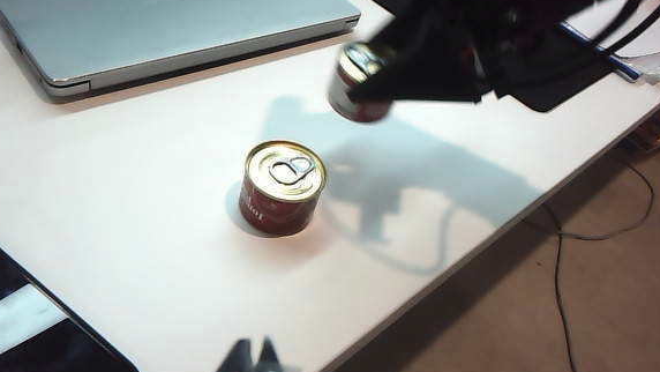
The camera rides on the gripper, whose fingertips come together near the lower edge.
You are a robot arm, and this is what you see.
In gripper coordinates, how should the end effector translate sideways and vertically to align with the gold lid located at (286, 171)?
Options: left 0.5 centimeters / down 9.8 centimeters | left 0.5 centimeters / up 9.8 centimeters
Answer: left 0.5 centimeters / down 9.8 centimeters
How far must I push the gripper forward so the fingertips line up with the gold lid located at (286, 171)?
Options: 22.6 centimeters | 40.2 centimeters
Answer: 22.6 centimeters
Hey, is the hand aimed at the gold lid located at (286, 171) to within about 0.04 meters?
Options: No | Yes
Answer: No
